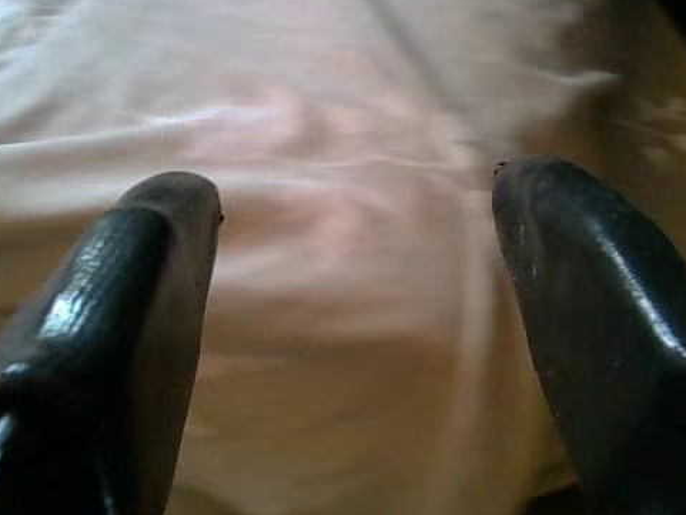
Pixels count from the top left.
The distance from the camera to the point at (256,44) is 12.0 in.
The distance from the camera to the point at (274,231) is 9.7 in.
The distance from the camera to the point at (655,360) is 2.3 in.
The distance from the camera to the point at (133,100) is 11.3 in.
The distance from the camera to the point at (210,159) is 10.2 in.
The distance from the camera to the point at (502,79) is 10.5 in.
